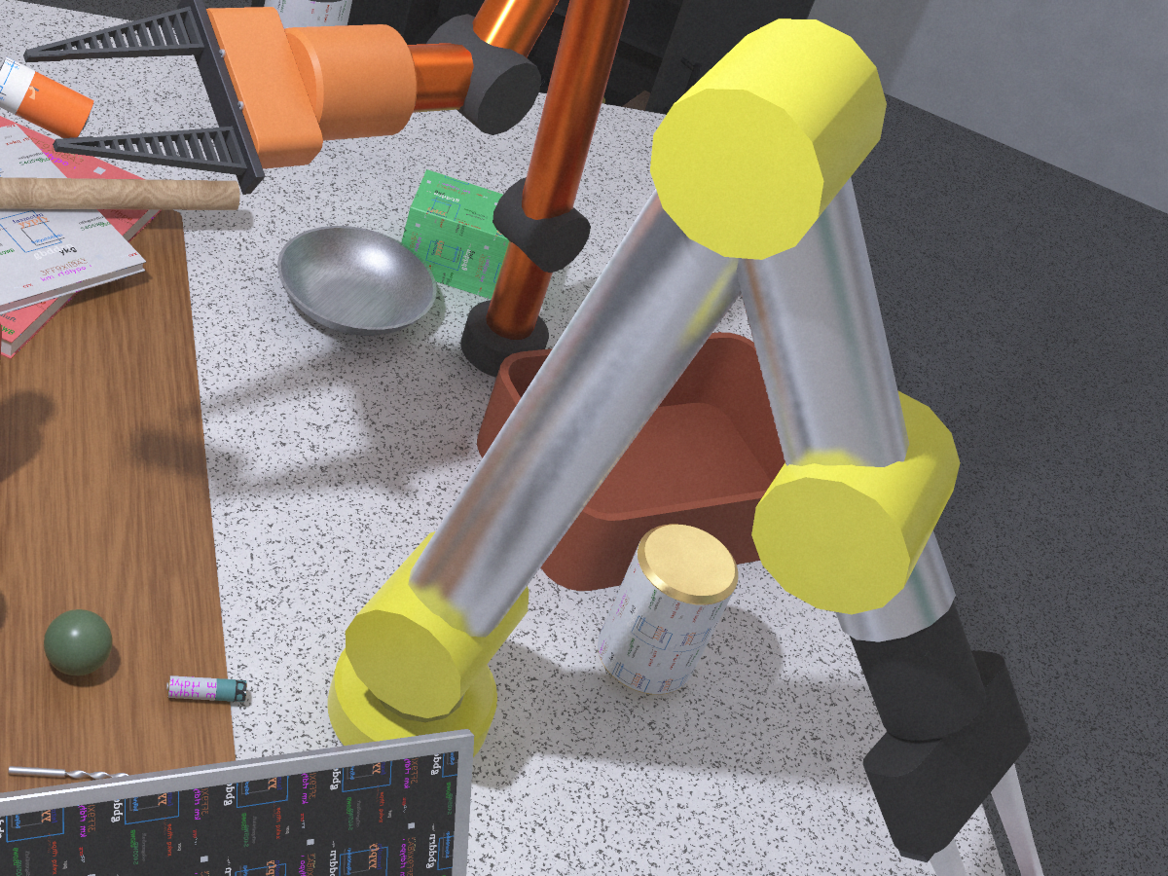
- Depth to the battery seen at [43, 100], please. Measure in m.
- 0.9 m
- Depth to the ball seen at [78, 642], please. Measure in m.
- 1.1 m
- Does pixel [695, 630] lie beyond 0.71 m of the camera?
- yes
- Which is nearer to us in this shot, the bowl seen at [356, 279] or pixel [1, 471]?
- pixel [1, 471]
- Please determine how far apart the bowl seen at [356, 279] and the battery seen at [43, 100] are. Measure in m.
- 0.6 m
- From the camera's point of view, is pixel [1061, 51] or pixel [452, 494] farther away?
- pixel [1061, 51]
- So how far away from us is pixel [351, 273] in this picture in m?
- 1.5 m
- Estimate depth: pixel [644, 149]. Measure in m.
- 1.8 m
